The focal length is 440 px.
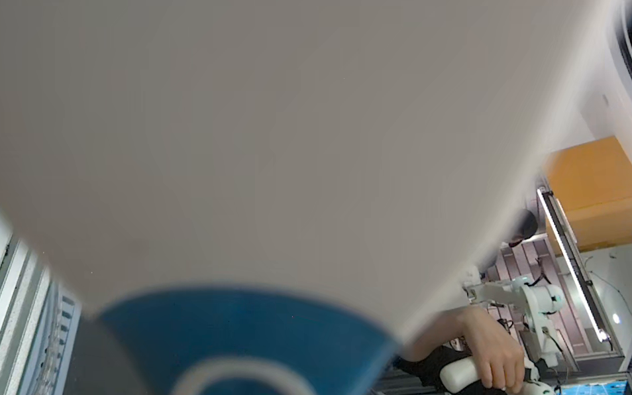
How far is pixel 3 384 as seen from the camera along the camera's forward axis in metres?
0.32

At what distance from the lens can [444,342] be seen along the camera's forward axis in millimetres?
709

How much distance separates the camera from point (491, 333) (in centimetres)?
66.2

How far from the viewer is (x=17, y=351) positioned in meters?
0.33

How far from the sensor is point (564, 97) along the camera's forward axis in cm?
5.2

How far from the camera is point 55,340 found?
365 mm

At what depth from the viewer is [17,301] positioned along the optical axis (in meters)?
0.34

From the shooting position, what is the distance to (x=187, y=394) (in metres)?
0.06

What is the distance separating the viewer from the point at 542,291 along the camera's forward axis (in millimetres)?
691
